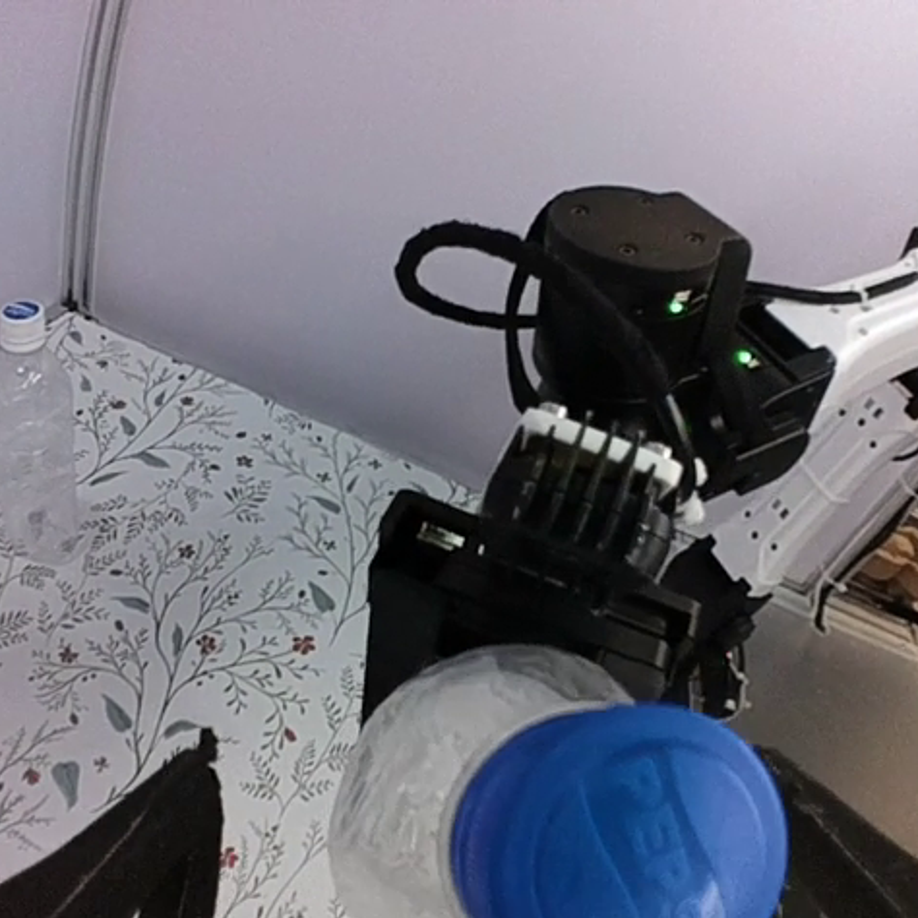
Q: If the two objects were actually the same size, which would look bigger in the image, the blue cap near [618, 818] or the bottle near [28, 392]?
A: The blue cap.
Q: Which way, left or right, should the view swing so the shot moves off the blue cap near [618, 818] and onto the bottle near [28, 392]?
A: Left.
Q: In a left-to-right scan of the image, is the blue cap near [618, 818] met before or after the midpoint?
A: After.
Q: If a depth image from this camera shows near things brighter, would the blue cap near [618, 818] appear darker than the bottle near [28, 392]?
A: No.
